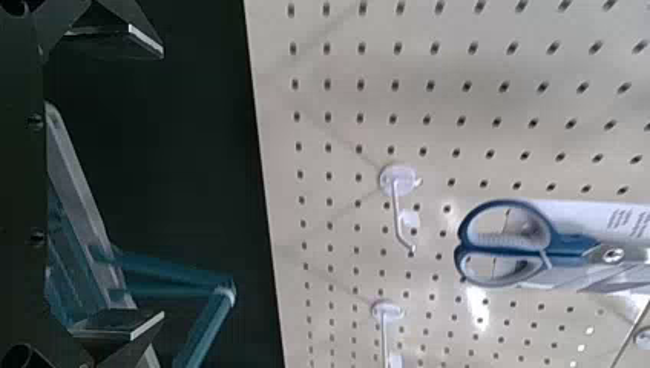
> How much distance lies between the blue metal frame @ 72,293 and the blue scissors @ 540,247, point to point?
approx 392 millimeters
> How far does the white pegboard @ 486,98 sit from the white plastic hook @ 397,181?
Somewhere around 102 millimeters.
